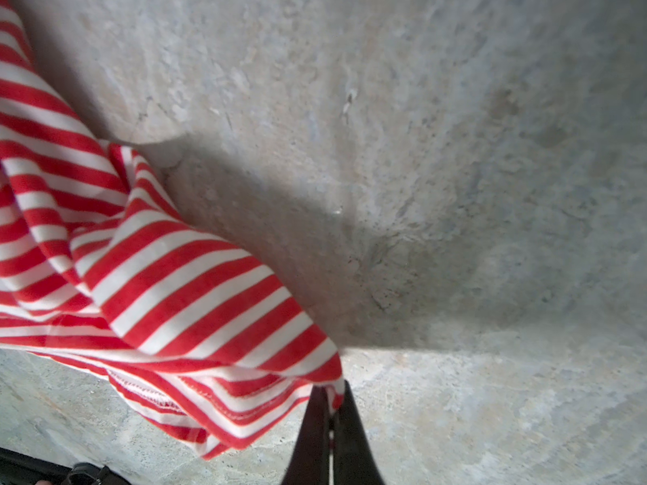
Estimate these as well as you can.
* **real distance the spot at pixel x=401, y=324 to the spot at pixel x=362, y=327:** 1.4 cm
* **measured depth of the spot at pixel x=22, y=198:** 8.5 cm
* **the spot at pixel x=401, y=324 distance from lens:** 9.7 cm
